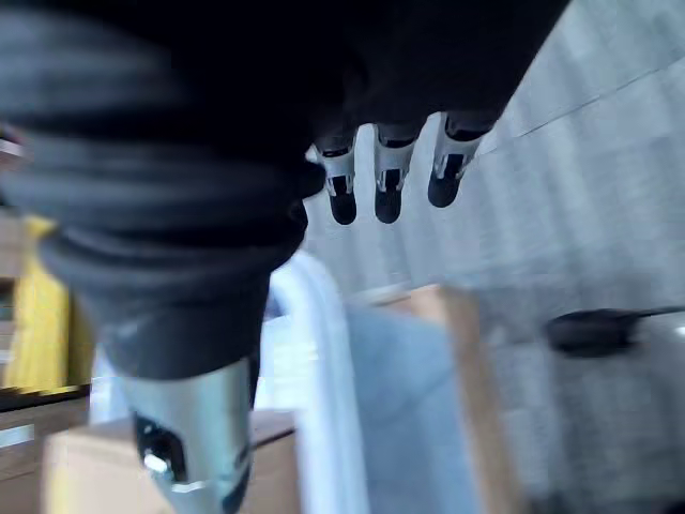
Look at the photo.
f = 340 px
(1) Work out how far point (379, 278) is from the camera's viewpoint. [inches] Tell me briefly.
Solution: 30.9 inches from the camera.
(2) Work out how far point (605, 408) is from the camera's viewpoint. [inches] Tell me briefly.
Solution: 20.9 inches from the camera.
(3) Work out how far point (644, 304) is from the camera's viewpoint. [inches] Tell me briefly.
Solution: 20.5 inches from the camera.
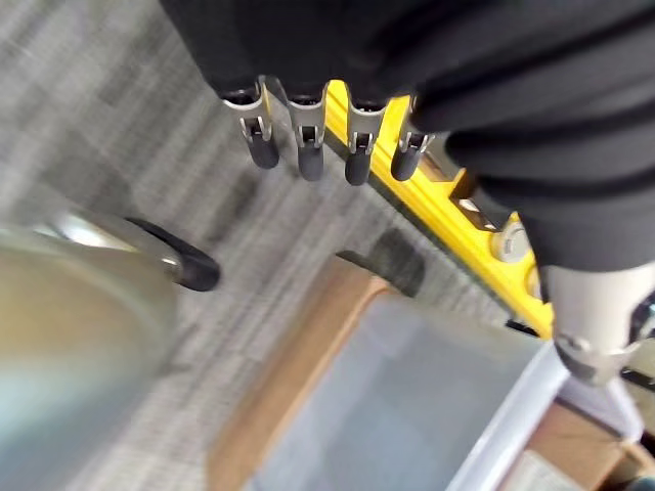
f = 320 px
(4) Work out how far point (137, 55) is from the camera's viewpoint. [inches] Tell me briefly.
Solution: 19.7 inches from the camera.
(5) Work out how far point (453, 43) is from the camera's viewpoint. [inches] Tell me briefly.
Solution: 2.0 inches from the camera.
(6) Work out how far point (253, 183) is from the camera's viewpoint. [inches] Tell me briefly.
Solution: 23.8 inches from the camera.
